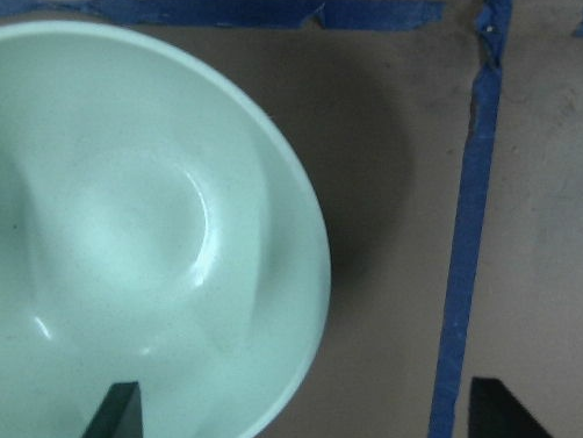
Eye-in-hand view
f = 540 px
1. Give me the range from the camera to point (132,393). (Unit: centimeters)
13.8cm
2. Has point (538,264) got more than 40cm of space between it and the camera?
no
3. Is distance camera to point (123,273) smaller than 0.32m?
yes
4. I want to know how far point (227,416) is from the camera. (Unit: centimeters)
16.7cm
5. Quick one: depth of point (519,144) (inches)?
7.4in
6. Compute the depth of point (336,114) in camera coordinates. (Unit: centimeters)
18.5cm
